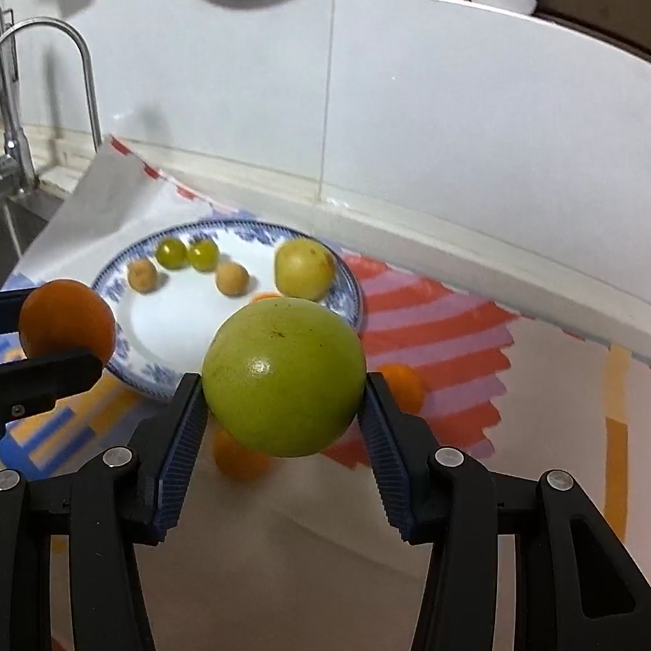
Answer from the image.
Operator: Would the left-right distance between the small orange at (61, 315) and the green fruit at (285, 365) start shrinking if the small orange at (61, 315) rolled toward the left of the picture?
Robot: no
Operator: Scanning the photo from the right edge inward, does the small orange at (61, 315) show up later than the green fruit at (285, 365)?
Robot: yes
